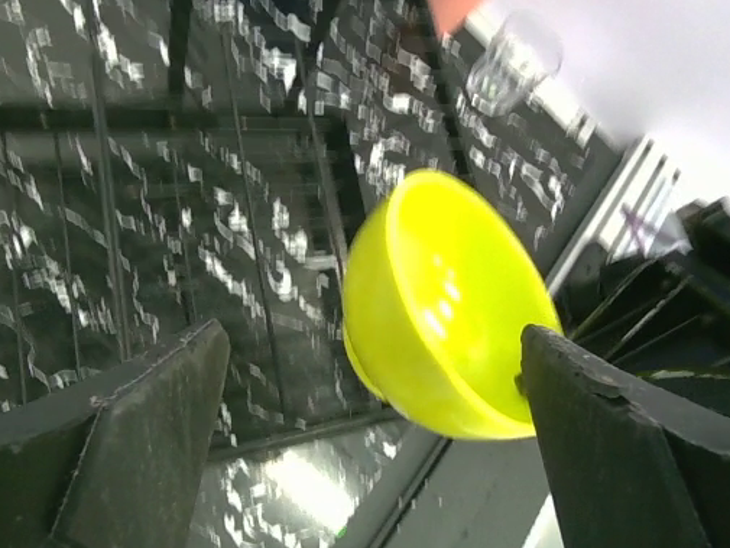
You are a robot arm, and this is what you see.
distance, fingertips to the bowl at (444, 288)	119 mm.
